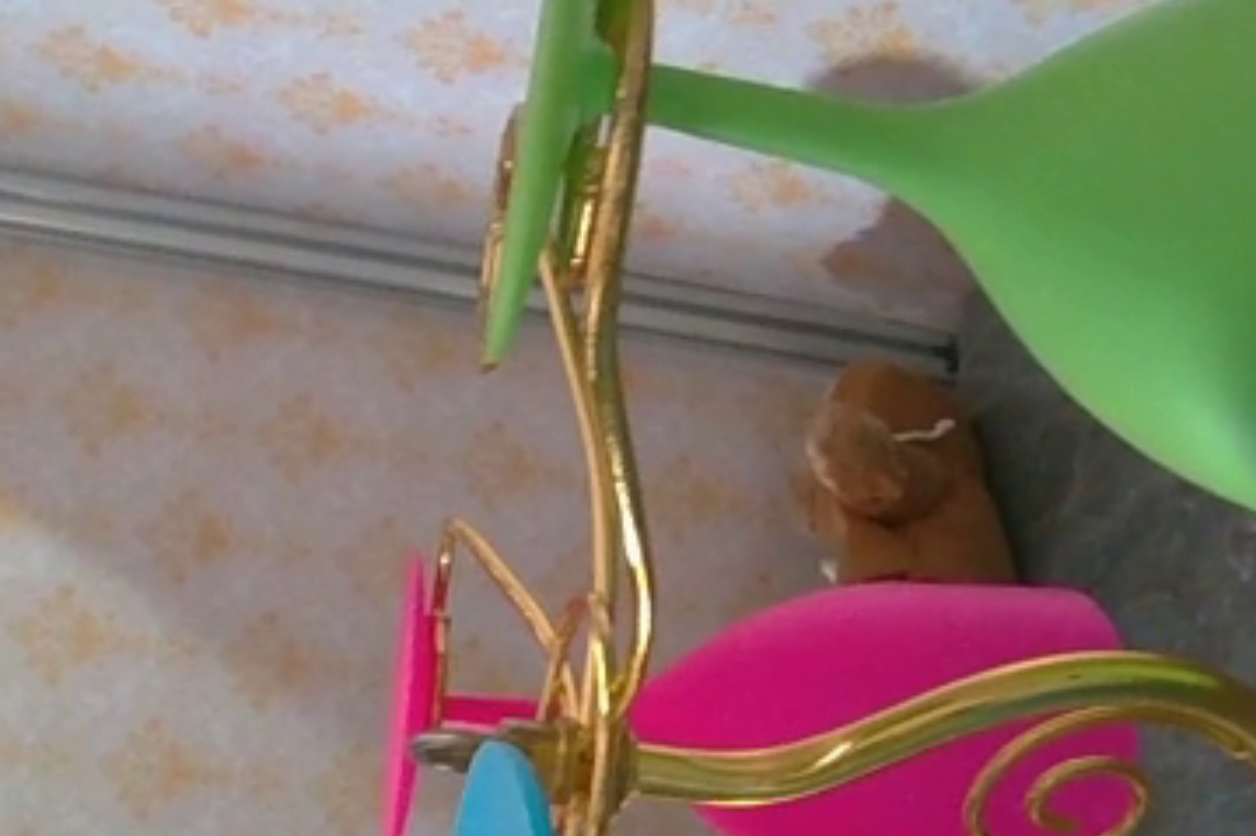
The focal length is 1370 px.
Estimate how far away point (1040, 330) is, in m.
0.187
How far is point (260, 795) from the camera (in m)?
0.814
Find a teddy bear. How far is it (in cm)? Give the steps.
Pixel: (893, 484)
Endpoints: (807, 511), (981, 459)
Apparent size = sqrt((981 - 807)^2 + (511 - 459)^2) = 182 px
True size: about 10.1 cm
Distance from the camera = focal length * true size / apparent size = 1370 * 10.1 / 182 = 76.0 cm
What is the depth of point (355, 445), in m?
0.864
